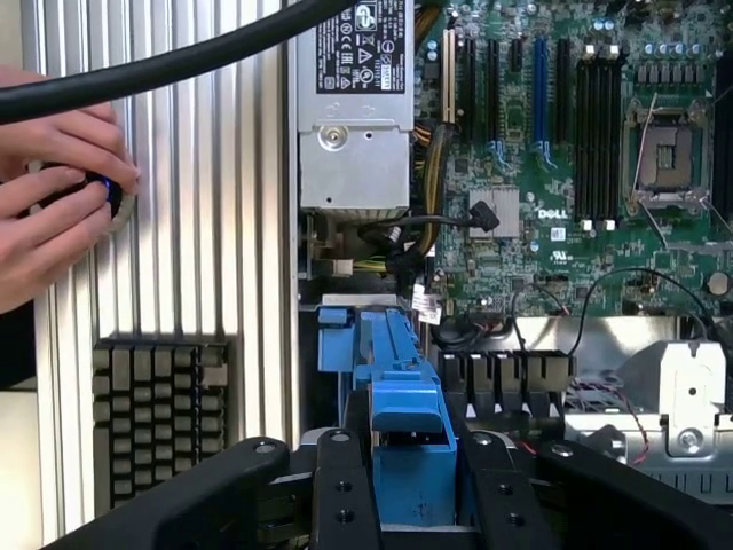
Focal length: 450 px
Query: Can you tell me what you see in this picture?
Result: I'm looking down at an open computer with a green circuit board, a silver power supply and blue plastic parts, with my black gripper at the bottom and a person's hands, a keyboard and a ridged metal surface on the left.
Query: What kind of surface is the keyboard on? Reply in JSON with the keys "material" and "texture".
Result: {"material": "silver metal", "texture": "ridged"}
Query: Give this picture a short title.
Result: Gripper over an open Dell computer
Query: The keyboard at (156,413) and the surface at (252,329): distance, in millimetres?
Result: 112
